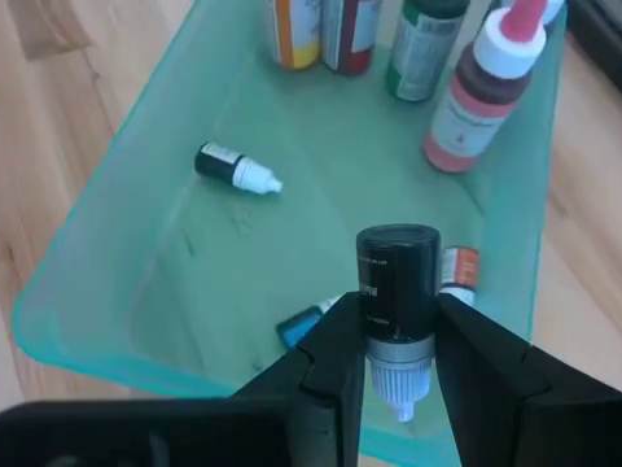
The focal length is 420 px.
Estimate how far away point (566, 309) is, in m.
0.238
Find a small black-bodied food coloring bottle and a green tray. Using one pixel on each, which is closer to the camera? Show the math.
Small black-bodied food coloring bottle: pixel (397, 305), depth ≈ 9.2 cm
Green tray: pixel (112, 260), depth ≈ 19.6 cm
Comparison: 9.2 < 19.6
Closer to the camera: small black-bodied food coloring bottle
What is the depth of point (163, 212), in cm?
23.1
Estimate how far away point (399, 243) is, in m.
0.089
